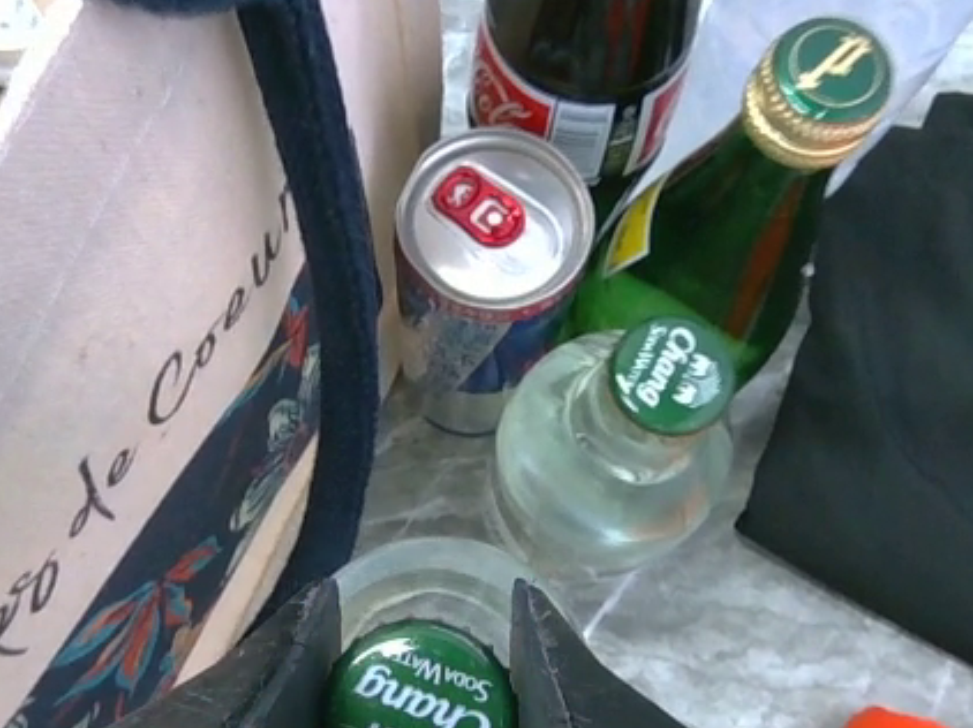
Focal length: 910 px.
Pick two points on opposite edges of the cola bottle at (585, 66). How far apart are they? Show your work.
True size ≈ 5.4 cm
Endpoints: (477, 44), (680, 87)
Size in the image = sqrt((680 - 477)^2 + (87 - 44)^2) = 208 px
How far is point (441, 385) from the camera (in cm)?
29.9
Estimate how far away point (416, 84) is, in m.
0.242
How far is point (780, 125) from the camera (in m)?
0.190
